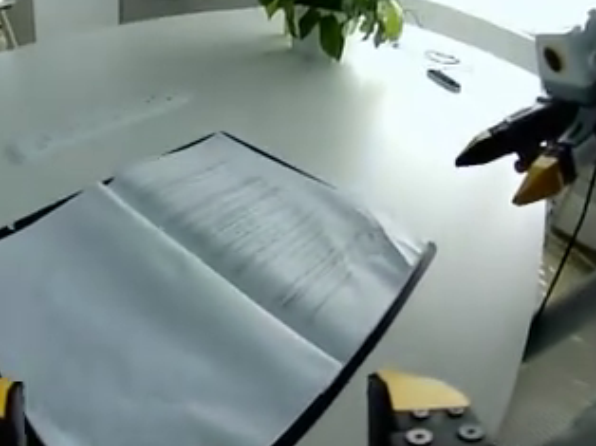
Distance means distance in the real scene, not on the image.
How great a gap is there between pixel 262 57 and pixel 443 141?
0.458 meters

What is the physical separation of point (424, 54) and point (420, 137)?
76.1 cm

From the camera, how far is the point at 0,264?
278 millimetres

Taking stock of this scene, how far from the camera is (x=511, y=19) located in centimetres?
190.1

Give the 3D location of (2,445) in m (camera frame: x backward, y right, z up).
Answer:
(-0.058, -0.058, -0.050)

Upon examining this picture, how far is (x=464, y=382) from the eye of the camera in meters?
0.292

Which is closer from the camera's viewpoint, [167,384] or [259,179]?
[167,384]

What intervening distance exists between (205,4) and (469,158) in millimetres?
3126

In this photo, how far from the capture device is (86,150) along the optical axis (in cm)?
44.7

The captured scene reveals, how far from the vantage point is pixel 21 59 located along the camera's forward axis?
0.707m

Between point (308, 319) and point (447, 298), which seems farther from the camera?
point (447, 298)

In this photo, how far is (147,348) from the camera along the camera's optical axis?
25.8cm

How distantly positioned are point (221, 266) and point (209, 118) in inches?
12.19

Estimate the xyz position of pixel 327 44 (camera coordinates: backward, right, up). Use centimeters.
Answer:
(-81.6, 8.0, 38.3)

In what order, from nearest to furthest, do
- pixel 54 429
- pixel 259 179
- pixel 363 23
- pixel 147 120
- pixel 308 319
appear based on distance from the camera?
1. pixel 54 429
2. pixel 308 319
3. pixel 259 179
4. pixel 147 120
5. pixel 363 23

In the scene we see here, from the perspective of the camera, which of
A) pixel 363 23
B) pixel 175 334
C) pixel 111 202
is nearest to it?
pixel 175 334

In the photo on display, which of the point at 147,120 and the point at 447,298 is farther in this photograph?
the point at 147,120

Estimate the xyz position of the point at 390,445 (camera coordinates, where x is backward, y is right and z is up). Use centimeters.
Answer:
(-7.9, 2.4, -4.9)

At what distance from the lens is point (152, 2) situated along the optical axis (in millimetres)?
3047

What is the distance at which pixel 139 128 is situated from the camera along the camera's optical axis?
1.680 feet

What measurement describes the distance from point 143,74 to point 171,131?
0.256 m

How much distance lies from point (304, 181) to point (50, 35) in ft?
9.111

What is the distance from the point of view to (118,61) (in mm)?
737
